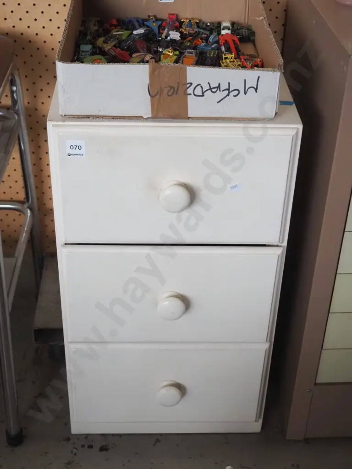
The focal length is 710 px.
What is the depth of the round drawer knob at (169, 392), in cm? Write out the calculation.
Opposite edges: (169, 380), (169, 407)
Actual size ≈ 6.3 cm
Size in the image = 407 - 380 = 27 px
Depth = focal length * actual size / size in the image = 710 * 6.3 / 27 = 165.7 cm
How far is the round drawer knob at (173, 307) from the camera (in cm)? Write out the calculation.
Opposite edges: (171, 291), (171, 320)
Actual size ≈ 6.3 cm
Size in the image = 320 - 291 = 29 px
Depth = focal length * actual size / size in the image = 710 * 6.3 / 29 = 154.2 cm
